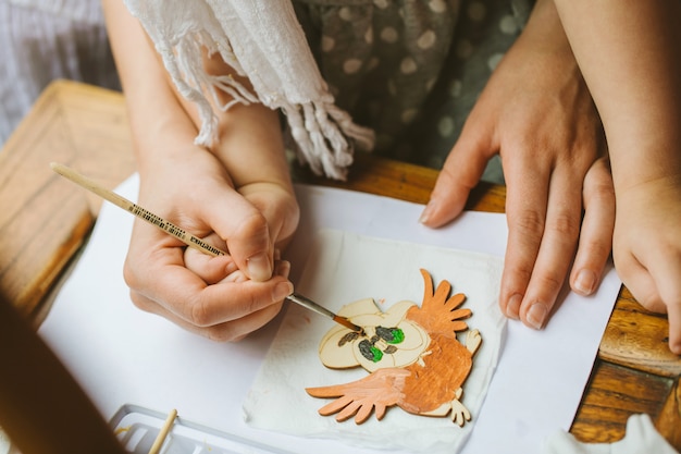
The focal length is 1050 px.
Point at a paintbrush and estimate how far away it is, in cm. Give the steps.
Location: (183, 234)
Opposite edges: (50, 164), (361, 332)
Size in pixels = √((361 − 50)² + (332 − 164)²) = 353 px
True size ≈ 16.5 cm
Distance from the camera = focal length × true size / size in pixels = 1050 × 16.5 / 353 = 49.1 cm
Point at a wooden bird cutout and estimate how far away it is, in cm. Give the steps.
Location: (401, 357)
Opposite edges: (310, 394), (478, 331)
Size in pixels = √((478 − 310)² + (394 − 331)²) = 179 px
True size ≈ 8.5 cm
Distance from the camera = focal length × true size / size in pixels = 1050 × 8.5 / 179 = 49.9 cm
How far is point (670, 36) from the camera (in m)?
0.492
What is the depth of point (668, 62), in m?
0.492
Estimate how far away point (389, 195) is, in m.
0.583
